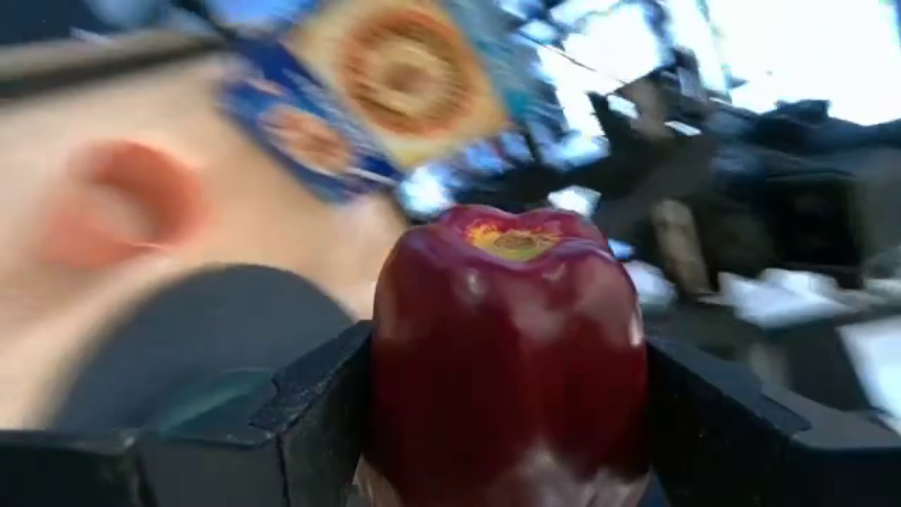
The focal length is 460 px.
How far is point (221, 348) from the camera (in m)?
0.432
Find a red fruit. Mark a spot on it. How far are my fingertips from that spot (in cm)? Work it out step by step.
Where the fingertips would meet: at (496, 338), depth: about 11.0 cm
Red fruit: at (510, 358), depth: about 7.6 cm
Ahead = object depth - fingertip depth = 7.6 - 11.0 = -3.4 cm
Right of the fingertips: about -0.1 cm
Down from the fingertips: about -0.2 cm
Straight-line distance = sqrt(ahead^2 + right^2 + down^2) = sqrt((-3.4)^2 + (-0.1)^2 + (-0.2)^2) = 3.4 cm
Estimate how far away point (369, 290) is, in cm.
65.6
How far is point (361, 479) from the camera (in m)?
0.094
